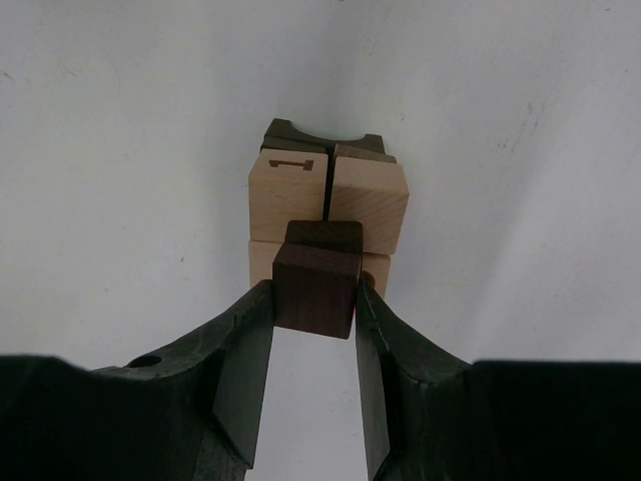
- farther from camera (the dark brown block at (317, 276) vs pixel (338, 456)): Pixel (338, 456)
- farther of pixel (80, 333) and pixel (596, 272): Pixel (80, 333)
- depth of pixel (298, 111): 0.209 metres
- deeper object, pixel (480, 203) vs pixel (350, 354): Pixel (350, 354)
